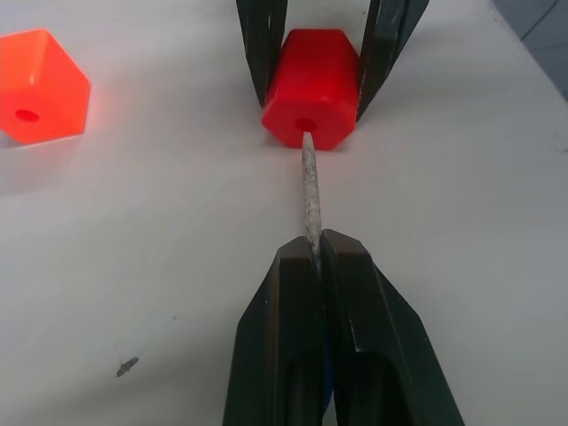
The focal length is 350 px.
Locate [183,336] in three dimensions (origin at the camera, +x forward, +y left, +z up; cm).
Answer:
(10.5, 3.0, -3.8)

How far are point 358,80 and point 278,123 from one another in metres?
0.029

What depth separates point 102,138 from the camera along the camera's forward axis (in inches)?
5.66

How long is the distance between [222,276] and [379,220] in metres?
0.053

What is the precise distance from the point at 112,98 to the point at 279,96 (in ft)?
0.294

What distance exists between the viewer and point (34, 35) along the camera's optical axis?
0.127 metres

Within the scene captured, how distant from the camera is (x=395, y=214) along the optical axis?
0.113m

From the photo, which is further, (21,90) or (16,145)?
(16,145)

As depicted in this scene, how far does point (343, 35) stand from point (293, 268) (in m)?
0.079

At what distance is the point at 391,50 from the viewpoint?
0.103 meters

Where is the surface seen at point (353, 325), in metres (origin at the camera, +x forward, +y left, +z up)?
(0.061, -0.012, -0.020)

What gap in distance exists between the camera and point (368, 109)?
0.131 metres

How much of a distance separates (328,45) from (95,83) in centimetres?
11.3

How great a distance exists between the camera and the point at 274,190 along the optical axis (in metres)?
0.121

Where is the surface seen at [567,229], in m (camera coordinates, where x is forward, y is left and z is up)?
(0.105, -0.086, -0.005)

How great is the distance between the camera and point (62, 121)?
0.137 metres

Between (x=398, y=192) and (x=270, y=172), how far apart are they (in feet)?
0.145

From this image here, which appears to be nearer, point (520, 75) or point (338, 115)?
point (338, 115)

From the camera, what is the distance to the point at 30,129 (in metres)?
0.138

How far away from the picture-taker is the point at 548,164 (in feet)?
0.376
